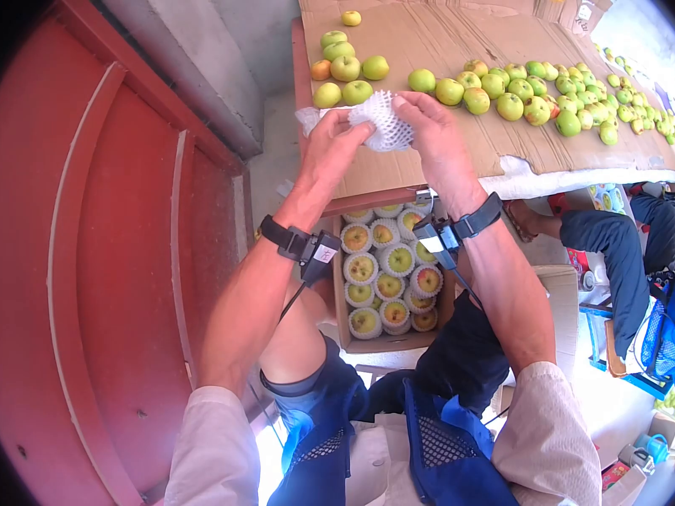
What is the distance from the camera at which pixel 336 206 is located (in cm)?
45.4

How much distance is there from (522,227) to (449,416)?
2.427ft

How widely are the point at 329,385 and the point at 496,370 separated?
28.5cm

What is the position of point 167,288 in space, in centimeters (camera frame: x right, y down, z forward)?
(-36.2, 7.2, 46.0)

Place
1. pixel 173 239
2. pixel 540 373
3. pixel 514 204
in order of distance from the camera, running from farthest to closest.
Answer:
pixel 514 204, pixel 173 239, pixel 540 373

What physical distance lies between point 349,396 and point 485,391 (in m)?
0.24

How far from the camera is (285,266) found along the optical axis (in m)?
0.30

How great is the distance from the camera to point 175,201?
0.52 metres

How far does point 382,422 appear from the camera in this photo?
0.37m

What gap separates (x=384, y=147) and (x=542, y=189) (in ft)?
1.21

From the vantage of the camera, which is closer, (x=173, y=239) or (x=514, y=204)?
(x=173, y=239)

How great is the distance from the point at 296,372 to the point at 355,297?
0.32 m

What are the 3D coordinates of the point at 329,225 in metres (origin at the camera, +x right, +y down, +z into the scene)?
(-0.020, -0.066, 0.607)

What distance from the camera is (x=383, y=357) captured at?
785 millimetres

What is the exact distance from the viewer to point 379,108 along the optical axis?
0.28 metres

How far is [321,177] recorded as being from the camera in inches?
11.06

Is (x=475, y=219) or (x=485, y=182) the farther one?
(x=485, y=182)

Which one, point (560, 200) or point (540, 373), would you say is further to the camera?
point (560, 200)

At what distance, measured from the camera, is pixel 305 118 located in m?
0.47

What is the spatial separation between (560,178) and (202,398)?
0.73m

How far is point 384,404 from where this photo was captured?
0.46m

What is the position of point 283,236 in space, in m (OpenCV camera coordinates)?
(-0.061, -0.019, 0.288)

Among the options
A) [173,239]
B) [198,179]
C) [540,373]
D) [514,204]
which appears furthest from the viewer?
[514,204]
